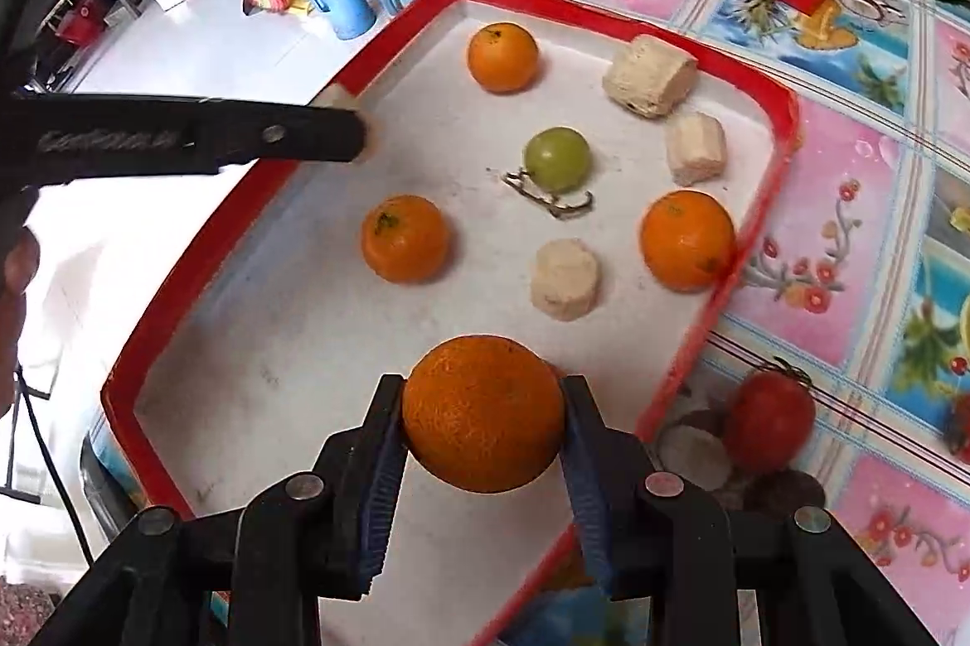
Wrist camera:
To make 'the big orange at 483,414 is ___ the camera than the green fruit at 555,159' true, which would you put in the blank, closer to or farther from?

closer to

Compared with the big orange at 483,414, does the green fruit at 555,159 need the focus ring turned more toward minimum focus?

no

